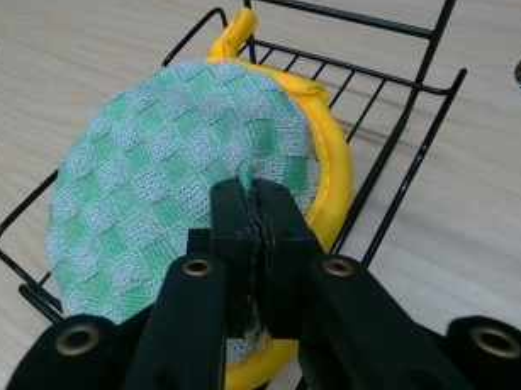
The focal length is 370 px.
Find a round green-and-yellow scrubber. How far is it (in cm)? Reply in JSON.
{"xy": [223, 119], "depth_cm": 12.3}
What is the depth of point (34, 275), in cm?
21.9
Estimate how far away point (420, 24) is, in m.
0.269
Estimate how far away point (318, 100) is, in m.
0.159
